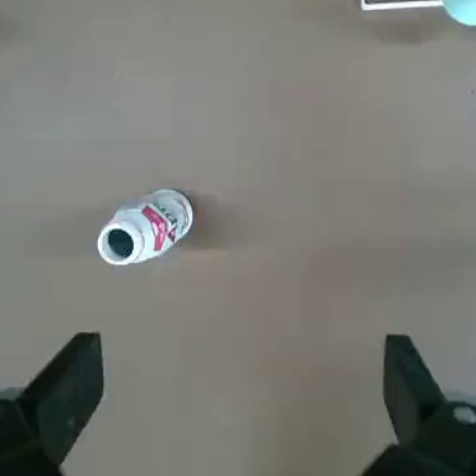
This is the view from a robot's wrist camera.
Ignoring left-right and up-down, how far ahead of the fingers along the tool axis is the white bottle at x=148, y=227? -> roughly 299 mm
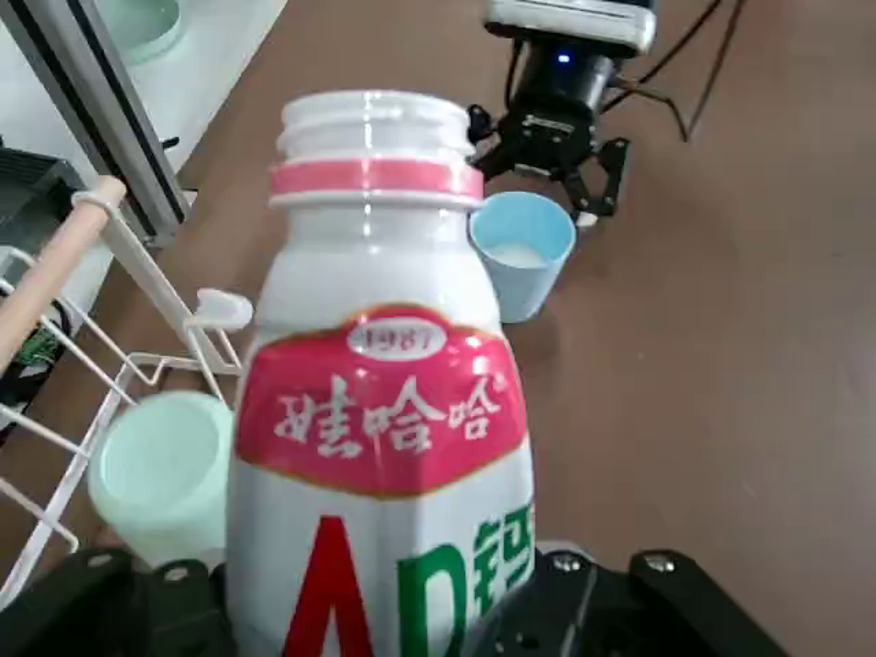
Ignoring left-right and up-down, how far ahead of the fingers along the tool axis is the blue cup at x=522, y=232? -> roughly 290 mm
